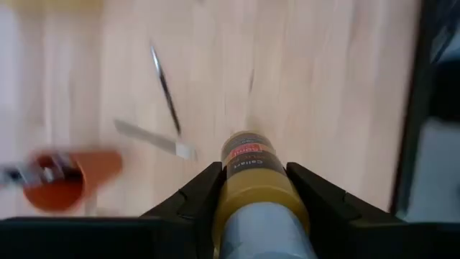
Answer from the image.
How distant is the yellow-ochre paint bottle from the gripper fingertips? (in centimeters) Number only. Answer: 3.5
